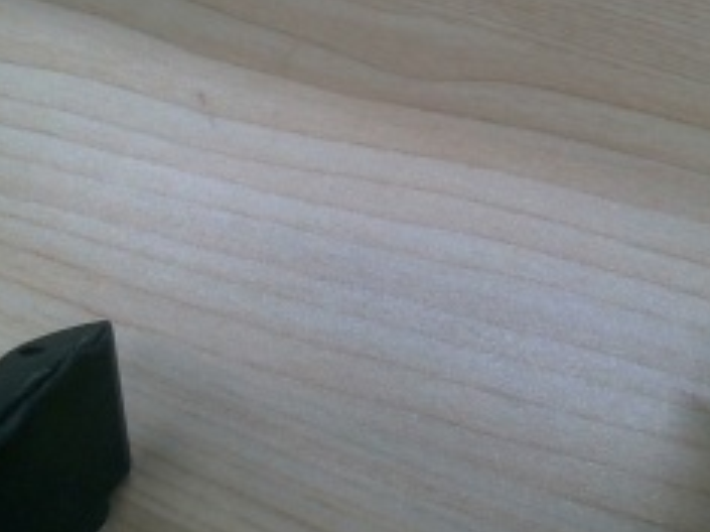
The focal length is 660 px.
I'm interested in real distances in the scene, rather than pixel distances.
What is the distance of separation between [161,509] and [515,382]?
0.185 ft

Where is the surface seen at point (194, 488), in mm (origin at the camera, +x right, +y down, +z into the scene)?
(-23, 33, 96)

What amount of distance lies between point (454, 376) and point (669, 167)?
60mm

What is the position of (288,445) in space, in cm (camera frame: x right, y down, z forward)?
(-1.0, 2.7, 9.9)

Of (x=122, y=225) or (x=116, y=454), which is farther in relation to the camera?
(x=122, y=225)

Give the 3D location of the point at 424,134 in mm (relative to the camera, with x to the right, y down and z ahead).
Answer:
(14, -25, 127)

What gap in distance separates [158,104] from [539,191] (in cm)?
7.6

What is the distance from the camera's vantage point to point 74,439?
0.071m

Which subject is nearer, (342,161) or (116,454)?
(116,454)

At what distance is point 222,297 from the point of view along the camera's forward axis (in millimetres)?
111

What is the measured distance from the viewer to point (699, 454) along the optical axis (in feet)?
0.315

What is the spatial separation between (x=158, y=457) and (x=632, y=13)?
130 millimetres

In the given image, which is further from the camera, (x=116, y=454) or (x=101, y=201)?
(x=101, y=201)

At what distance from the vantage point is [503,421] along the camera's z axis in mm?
99

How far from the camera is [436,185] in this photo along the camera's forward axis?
0.121 metres

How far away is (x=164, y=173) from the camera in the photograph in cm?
12.4

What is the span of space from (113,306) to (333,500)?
49 millimetres

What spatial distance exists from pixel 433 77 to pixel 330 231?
4.2 cm

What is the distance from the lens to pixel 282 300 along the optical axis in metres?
0.111

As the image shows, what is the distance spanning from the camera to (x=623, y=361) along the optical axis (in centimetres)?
10.4

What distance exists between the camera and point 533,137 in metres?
0.126

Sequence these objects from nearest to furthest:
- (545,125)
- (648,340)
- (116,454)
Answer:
(116,454)
(648,340)
(545,125)

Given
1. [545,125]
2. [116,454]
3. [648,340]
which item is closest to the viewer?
[116,454]
